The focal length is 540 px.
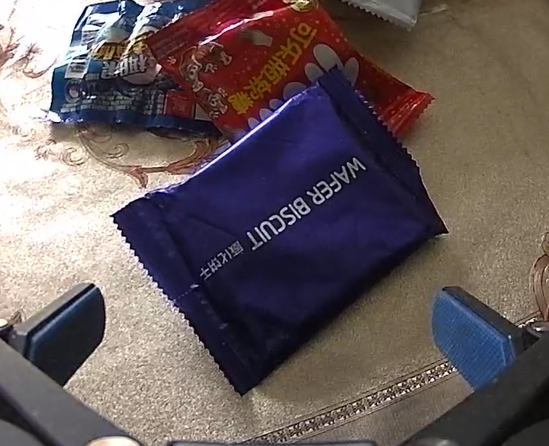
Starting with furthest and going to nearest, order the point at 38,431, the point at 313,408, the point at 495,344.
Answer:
the point at 313,408 > the point at 495,344 > the point at 38,431

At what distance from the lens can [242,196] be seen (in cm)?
18.4

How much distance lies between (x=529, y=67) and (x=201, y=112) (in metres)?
0.15

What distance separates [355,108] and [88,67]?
0.12 meters

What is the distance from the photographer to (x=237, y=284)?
6.96 inches

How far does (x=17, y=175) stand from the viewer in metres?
0.21

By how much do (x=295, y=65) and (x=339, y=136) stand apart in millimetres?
37

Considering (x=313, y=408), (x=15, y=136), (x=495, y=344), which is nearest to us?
(x=495, y=344)

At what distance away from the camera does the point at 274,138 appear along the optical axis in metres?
0.19

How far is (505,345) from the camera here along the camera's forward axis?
0.10 m

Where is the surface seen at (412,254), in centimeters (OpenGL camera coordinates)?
(5.0, -1.2, -19.3)

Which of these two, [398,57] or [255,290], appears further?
[398,57]

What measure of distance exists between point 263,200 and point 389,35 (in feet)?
0.37

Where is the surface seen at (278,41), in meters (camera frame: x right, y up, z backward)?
(0.002, 0.071, -0.204)

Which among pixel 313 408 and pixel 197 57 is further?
pixel 197 57

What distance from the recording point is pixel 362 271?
180mm

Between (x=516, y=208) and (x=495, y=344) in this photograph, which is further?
(x=516, y=208)

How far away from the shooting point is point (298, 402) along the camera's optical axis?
0.17m

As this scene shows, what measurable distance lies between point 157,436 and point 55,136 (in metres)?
0.14

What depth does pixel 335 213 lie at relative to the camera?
18.4 centimetres

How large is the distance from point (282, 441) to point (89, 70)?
169mm

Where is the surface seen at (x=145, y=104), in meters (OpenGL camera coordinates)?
(-0.055, 0.050, -0.221)

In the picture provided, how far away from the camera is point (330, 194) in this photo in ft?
0.61
